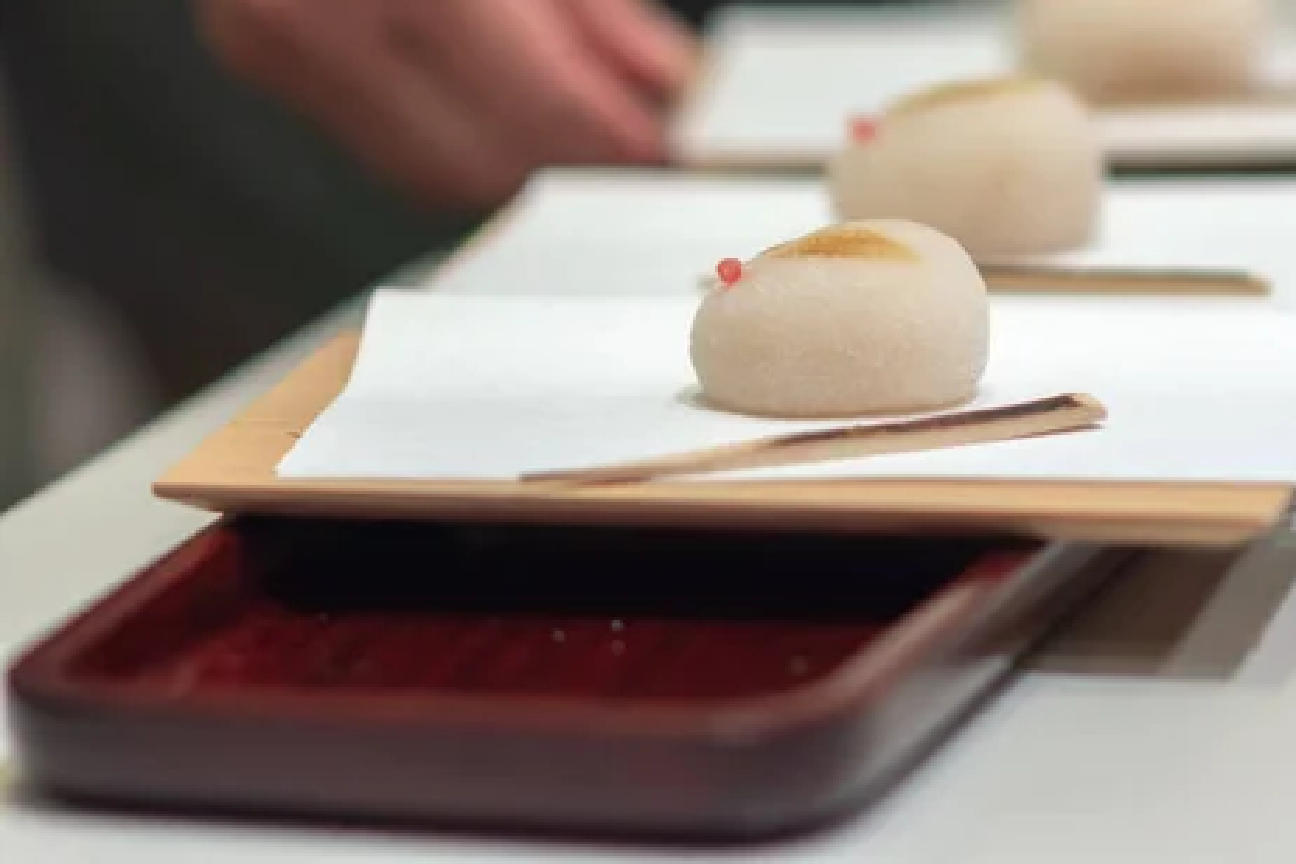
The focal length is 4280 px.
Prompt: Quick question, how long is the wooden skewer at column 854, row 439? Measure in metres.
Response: 0.095 m end to end.

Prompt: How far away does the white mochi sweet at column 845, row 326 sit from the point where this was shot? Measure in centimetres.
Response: It's roughly 71.7 cm from the lens.

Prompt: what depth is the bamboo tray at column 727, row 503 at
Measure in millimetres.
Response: The bamboo tray at column 727, row 503 sits about 665 mm away.

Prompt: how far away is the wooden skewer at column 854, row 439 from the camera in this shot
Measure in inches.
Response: I'd estimate 27.3 in.

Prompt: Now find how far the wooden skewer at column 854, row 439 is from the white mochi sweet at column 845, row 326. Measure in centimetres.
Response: Straight line: 2.9 cm.

